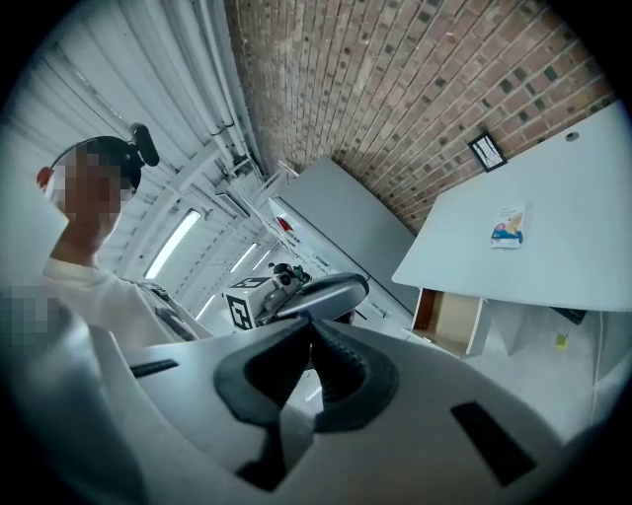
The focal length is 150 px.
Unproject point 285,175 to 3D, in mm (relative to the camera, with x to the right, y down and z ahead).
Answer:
(-344, -875, 1697)

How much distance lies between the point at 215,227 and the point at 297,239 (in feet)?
8.15

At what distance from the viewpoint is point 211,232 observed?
2.90 m

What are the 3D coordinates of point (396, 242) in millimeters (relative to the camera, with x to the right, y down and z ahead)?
(615, -37, 1038)

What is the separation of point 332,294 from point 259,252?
15.225 ft

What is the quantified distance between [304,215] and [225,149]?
4.324ft

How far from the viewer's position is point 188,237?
7.577 ft

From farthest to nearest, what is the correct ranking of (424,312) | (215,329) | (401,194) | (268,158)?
1. (215,329)
2. (268,158)
3. (401,194)
4. (424,312)

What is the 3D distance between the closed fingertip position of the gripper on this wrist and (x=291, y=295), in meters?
0.11

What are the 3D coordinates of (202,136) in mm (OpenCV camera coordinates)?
(-1336, -1329, 1299)

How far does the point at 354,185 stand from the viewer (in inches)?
41.24

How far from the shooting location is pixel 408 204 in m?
0.97

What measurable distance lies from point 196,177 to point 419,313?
2.43 meters

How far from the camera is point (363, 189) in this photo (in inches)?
41.58

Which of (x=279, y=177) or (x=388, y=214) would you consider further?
(x=279, y=177)

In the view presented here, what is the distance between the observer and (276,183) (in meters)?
1.63

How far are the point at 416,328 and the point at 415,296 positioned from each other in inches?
21.45

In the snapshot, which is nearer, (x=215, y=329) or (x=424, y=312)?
(x=424, y=312)

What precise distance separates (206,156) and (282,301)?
6.912 ft

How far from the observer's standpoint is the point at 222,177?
2099 millimetres

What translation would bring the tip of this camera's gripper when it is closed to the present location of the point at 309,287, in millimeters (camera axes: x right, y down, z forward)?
(0, 6, 106)

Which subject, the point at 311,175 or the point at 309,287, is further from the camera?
the point at 311,175

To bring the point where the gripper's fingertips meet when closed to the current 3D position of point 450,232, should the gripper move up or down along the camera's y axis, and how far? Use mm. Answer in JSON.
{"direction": "up", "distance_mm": 111}

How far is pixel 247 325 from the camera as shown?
0.17m

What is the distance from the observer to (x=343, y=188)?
3.379 ft

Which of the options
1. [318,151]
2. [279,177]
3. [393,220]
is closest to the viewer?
[393,220]

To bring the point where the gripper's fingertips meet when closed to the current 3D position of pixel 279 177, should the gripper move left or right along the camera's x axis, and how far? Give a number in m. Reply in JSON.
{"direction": "left", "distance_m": 0.393}
